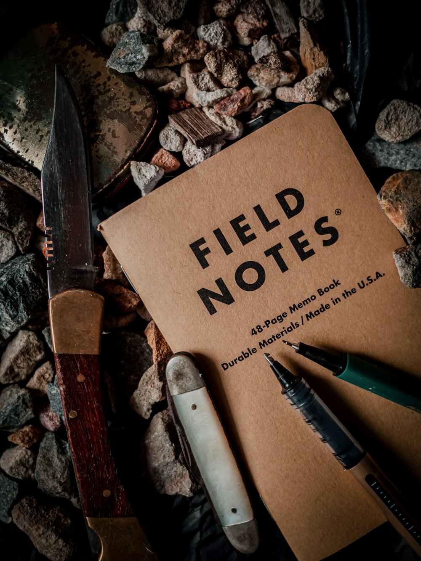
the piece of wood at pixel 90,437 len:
2.2 inches
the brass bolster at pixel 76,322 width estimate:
0.7 inches
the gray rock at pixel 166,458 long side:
1.1 inches
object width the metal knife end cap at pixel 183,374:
0.5 inches
